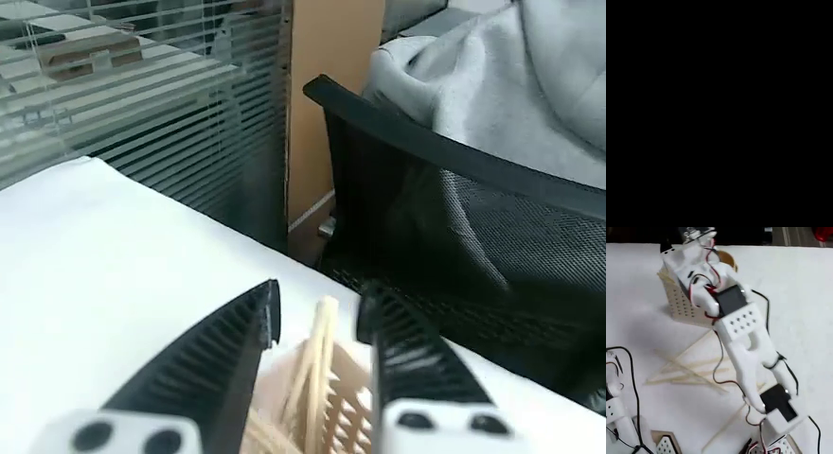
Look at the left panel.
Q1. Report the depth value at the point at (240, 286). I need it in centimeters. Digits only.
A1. 47.7

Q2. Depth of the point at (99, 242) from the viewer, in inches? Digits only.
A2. 20.4

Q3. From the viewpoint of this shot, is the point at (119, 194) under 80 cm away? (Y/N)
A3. Y

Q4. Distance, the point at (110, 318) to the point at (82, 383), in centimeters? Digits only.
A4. 7.3

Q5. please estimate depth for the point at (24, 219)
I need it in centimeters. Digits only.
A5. 54.0

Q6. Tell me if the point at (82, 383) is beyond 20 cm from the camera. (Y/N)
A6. Y

